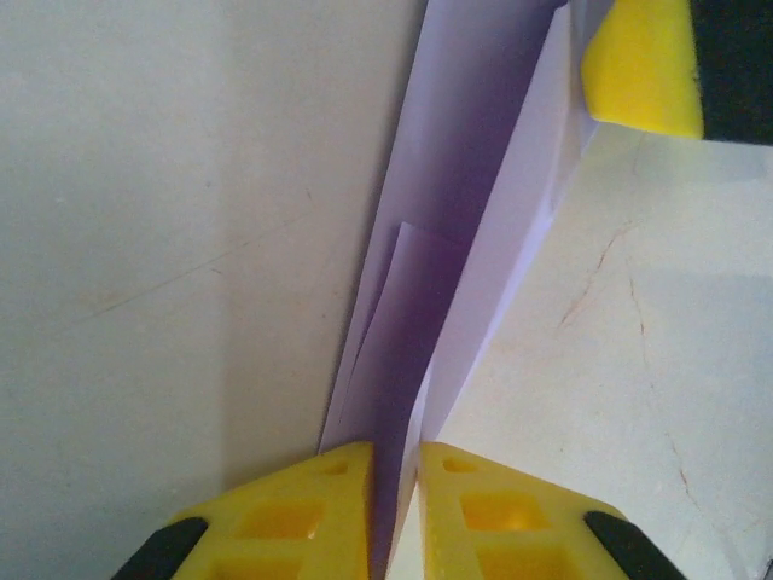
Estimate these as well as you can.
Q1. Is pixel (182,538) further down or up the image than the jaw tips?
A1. Down

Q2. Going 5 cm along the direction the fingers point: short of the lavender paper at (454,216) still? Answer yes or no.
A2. No

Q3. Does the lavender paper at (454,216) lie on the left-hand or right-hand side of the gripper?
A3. Right

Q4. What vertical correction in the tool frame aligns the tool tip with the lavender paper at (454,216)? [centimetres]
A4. Up: 4.2 cm

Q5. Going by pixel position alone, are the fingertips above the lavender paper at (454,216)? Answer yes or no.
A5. No

